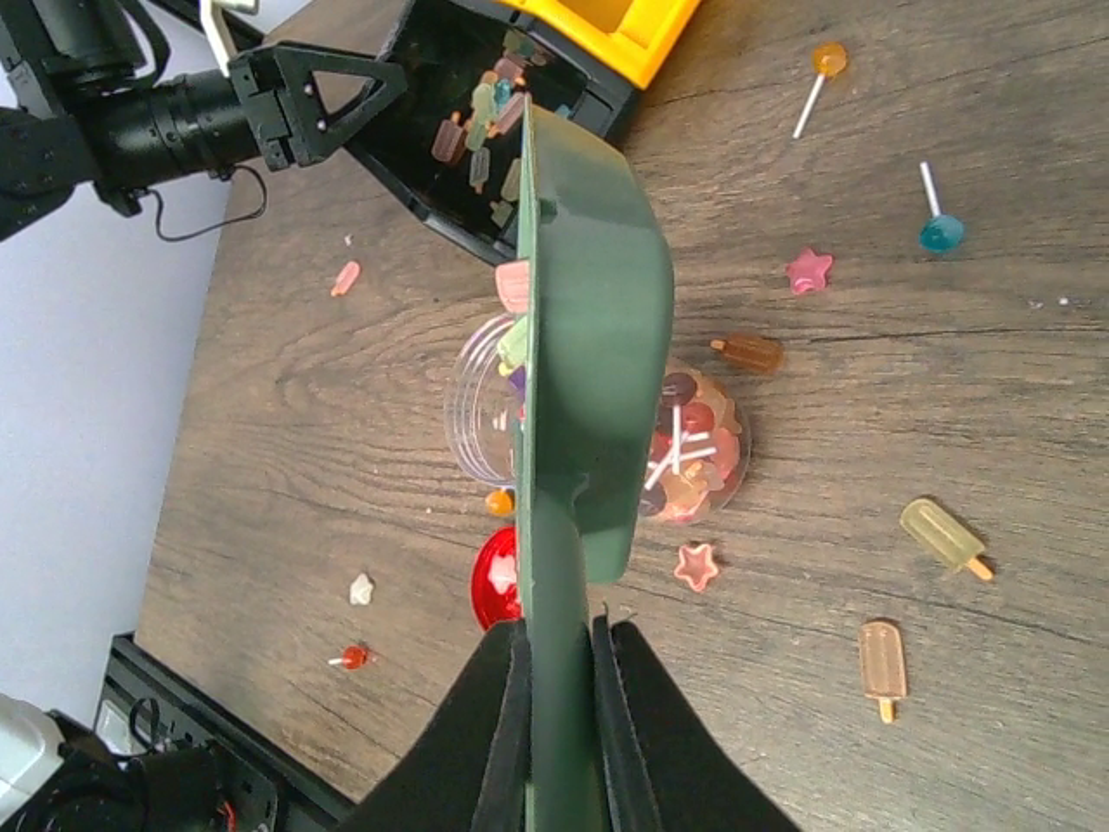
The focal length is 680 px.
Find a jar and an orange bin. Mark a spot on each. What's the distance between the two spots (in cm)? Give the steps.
Jar: at (695, 484), depth ≈ 27.6 cm
Orange bin: at (629, 35), depth ≈ 34.2 cm
Difference in the image plane ≈ 22.3 cm
Depth difference = 34.2 - 27.6 = 6.6 cm
Total distance = √(difference in the image plane² + depth difference²) = √(22.3² + 6.6²) = 23.3 cm
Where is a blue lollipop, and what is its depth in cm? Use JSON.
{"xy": [941, 233], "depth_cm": 26.4}
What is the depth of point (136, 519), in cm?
76.1
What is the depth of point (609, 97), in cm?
35.3
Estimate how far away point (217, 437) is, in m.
0.67
